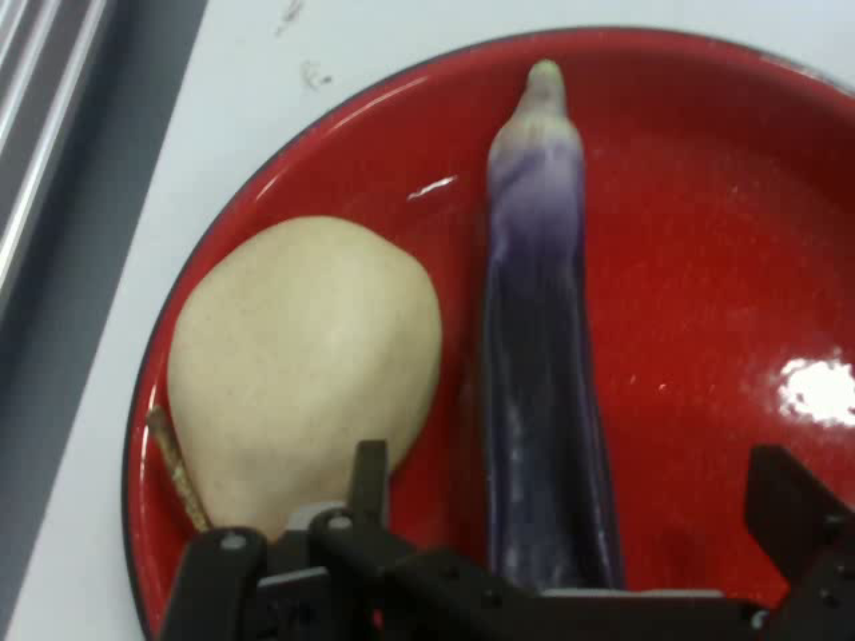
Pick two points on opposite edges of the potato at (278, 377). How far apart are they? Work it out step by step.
Physical span ≈ 7.9 cm
Edges: (177, 438), (431, 288)
Span in pixels = √((431 − 177)² + (438 − 288)²) = 295 px
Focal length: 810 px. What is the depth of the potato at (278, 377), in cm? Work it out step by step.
Distance = focal length × physical span / span in pixels = 810 × 7.9 / 295 = 21.7 cm
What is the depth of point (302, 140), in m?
0.255
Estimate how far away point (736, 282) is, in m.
0.243
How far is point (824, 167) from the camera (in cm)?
23.0
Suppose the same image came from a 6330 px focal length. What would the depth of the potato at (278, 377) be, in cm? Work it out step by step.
Distance = focal length × physical span / span in pixels = 6330 × 7.9 / 295 = 169.5 cm
